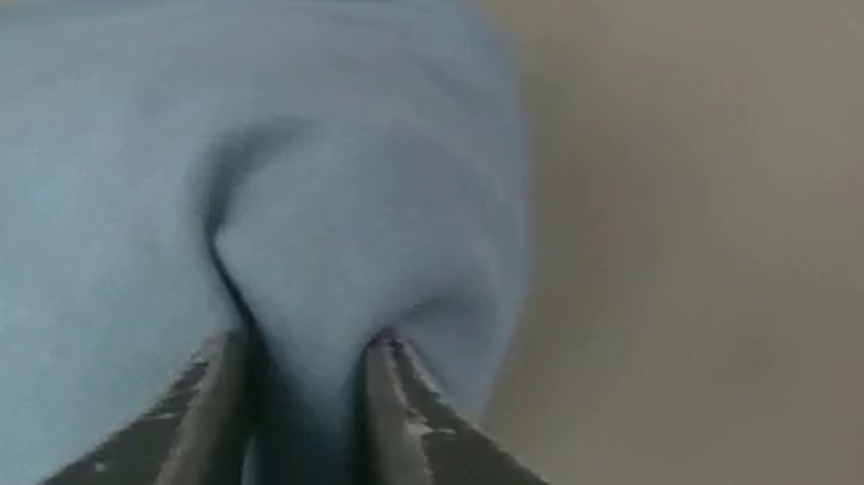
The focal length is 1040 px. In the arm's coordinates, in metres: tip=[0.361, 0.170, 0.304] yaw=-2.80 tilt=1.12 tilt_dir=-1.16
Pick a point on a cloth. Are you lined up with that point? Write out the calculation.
Cloth: pixel (213, 160)
Spot straight below the gripper: (302, 351)
Gap right in the picture: about -0.015 m
Gap up in the picture: about 0.031 m
Picture right, in the arm's axes = (cos(yaw), sin(yaw)) = (cos(-2.80), sin(-2.80)) = (-0.942, -0.335)
Picture up, in the arm's axes = (-sin(yaw), cos(yaw)) = (0.335, -0.942)
Move = gap right * picture right + gap up * picture up = -0.015 * (-0.942, -0.335) + 0.031 * (0.335, -0.942) = (0.025, -0.024) m
Goal = tip + move = (0.361, 0.170) + (0.025, -0.024) = (0.386, 0.146) m
Distance to move = sqrt(0.025^2 + (-0.024)^2) = 0.035 m
Lined up (within 0.02 m)? 0.035 >= 0.02, so no
